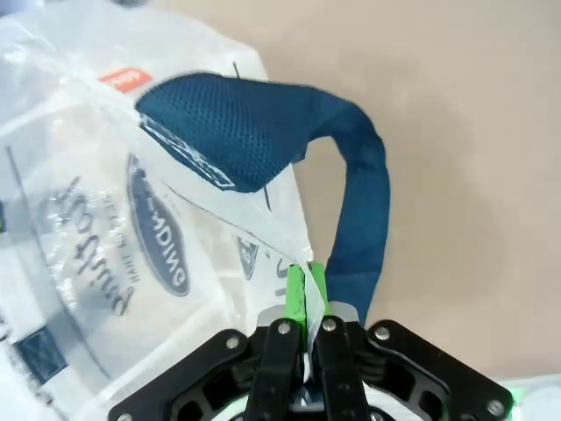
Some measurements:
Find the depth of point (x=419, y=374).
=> About 0.09 m
